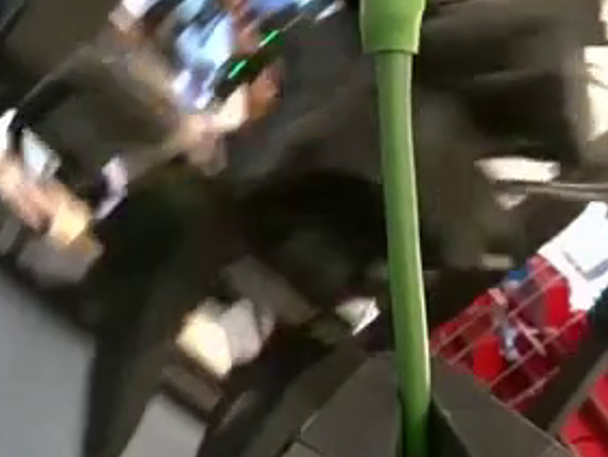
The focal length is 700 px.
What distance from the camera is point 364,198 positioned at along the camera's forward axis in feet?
0.762

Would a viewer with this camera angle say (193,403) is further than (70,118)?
Yes

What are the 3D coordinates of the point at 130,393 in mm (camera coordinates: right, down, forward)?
(-48, 46, 196)

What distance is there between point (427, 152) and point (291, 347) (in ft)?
0.265

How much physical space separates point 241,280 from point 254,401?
0.136 ft

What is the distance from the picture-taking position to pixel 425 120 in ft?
0.685

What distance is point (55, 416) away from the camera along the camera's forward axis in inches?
17.14

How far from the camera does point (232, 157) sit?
9.44 inches

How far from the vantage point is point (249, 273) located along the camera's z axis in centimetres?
24.2

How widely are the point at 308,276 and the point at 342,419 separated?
0.538 feet

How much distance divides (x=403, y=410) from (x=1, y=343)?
41.1cm

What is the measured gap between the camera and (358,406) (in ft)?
0.277

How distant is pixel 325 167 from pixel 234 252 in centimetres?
4.0

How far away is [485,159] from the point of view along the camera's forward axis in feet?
0.718

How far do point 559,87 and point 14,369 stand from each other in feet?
1.190

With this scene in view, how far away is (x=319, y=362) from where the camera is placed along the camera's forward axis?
232 mm

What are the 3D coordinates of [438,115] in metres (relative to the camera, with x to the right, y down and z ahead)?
(0.041, -0.034, 0.213)

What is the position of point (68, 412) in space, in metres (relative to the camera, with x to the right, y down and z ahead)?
(-0.150, 0.118, 0.449)

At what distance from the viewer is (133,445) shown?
483 mm
